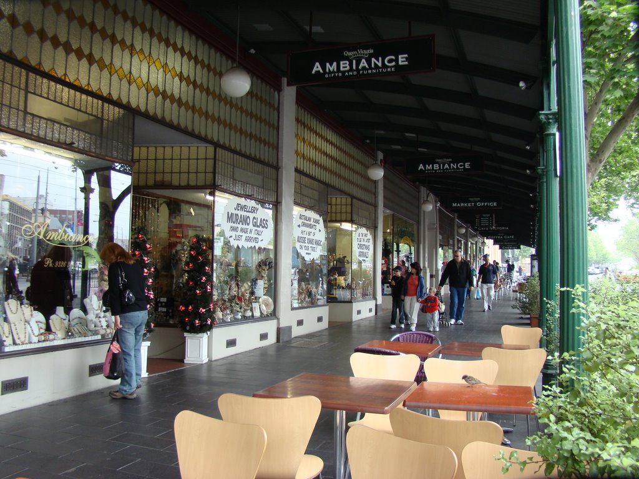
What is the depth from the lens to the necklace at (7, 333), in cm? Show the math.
Edge pixels: (3, 321), (8, 345)
Real size parallel to the image plane ≈ 23.9 cm
Size in pixels = √((8 − 3)² + (345 − 321)²) = 25 px
Focal length ≈ 530 px
Distance from the camera = focal length × real size ÷ size in pixels = 530 × 23.9 ÷ 25 = 506.7 cm
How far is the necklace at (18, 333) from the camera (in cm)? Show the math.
Edge pixels: (17, 322), (21, 344)
Real size parallel to the image plane ≈ 22.3 cm
Size in pixels = √((21 − 17)² + (344 − 322)²) = 22 px
Distance from the camera = focal length × real size ÷ size in pixels = 530 × 22.3 ÷ 22 = 537.2 cm
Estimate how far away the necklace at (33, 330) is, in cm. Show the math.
Edge pixels: (31, 318), (36, 343)
Real size parallel to the image plane ≈ 25.9 cm
Size in pixels = √((36 − 31)² + (343 − 318)²) = 25 px
Distance from the camera = focal length × real size ÷ size in pixels = 530 × 25.9 ÷ 25 = 549.1 cm
